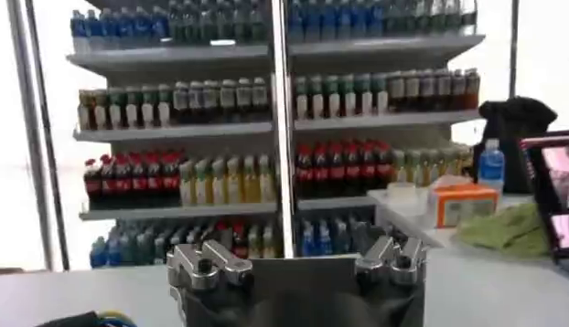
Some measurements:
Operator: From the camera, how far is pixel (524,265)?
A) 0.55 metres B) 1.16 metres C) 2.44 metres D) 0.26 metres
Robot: A) 0.55 metres
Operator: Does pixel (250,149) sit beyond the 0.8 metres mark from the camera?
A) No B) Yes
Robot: B) Yes
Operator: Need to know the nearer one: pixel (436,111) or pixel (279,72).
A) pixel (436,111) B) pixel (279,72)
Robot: B) pixel (279,72)
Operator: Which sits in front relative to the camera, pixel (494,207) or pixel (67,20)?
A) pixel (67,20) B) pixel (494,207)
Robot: B) pixel (494,207)
